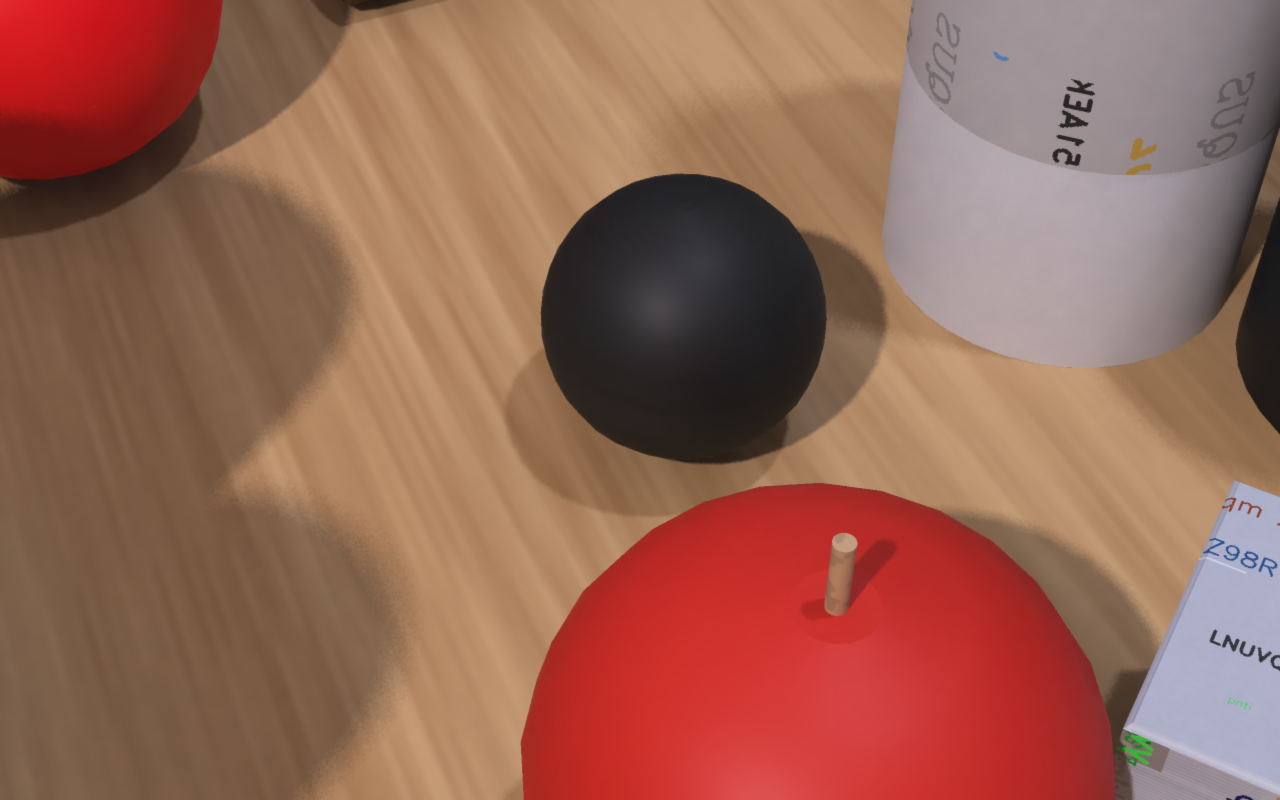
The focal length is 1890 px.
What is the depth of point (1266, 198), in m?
0.338
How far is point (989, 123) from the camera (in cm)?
28.2
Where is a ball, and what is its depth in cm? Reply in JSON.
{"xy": [683, 316], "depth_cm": 26.2}
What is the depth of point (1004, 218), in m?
0.291
